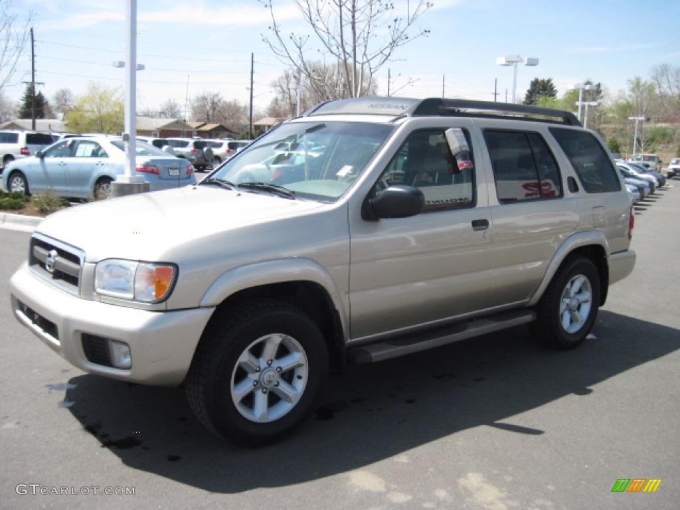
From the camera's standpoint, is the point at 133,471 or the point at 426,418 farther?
the point at 426,418

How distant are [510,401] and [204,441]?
213cm

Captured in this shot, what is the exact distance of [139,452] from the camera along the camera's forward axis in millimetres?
3598

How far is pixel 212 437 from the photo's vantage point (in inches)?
150

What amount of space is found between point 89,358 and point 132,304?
1.31 feet

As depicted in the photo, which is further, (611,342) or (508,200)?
(611,342)

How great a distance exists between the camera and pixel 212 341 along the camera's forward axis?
3441mm

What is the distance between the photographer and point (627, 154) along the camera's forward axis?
247 ft

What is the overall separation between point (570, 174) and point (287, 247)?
3.00 meters

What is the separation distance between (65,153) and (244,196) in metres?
10.9

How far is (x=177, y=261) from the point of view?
10.8ft

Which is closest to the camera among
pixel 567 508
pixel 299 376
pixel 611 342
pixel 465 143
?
pixel 567 508

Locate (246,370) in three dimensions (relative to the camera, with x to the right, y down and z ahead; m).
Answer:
(-0.53, 0.65, 3.64)

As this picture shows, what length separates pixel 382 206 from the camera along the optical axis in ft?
12.8

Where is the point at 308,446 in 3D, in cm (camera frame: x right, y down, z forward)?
(-18, 111, 375)

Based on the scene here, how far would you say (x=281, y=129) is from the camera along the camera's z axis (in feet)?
16.6

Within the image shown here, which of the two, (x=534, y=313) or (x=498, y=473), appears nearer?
(x=498, y=473)

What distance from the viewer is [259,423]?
12.0 feet

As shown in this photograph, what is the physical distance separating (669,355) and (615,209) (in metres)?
1.38

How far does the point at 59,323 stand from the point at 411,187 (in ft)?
6.97

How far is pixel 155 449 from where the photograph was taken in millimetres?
3645

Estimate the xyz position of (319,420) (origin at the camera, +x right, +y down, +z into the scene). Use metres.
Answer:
(-0.13, 1.05, 4.12)

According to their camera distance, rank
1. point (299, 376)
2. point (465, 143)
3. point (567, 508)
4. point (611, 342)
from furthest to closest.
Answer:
point (611, 342), point (465, 143), point (299, 376), point (567, 508)
